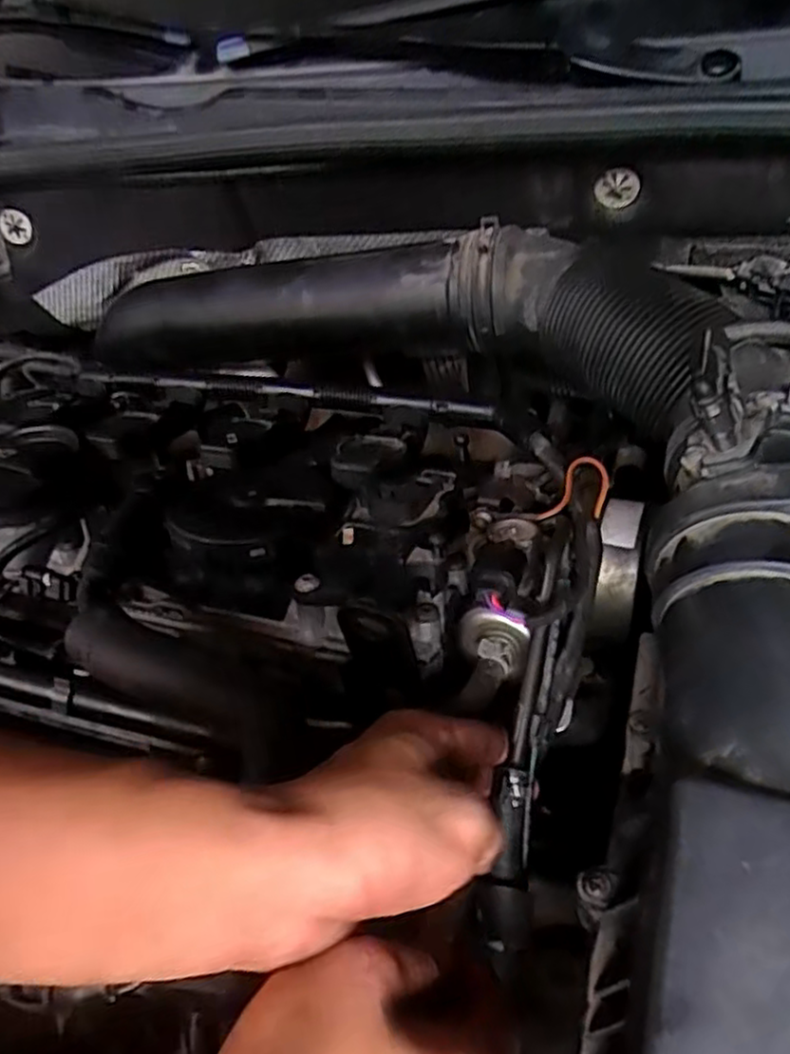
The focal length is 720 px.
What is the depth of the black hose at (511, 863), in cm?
31.5
